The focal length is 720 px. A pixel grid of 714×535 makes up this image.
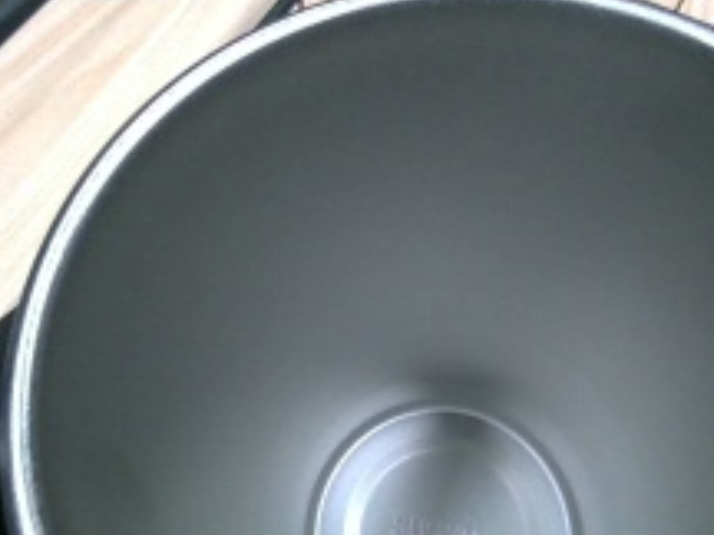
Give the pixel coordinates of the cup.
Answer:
(523, 348)

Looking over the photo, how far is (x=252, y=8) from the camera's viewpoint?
247 mm

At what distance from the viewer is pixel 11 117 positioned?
0.727ft

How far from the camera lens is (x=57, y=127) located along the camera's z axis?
220 millimetres

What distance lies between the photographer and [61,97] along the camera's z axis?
226mm

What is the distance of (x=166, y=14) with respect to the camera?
0.803 ft

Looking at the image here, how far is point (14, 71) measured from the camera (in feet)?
0.76

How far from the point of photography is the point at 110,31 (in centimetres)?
24.0
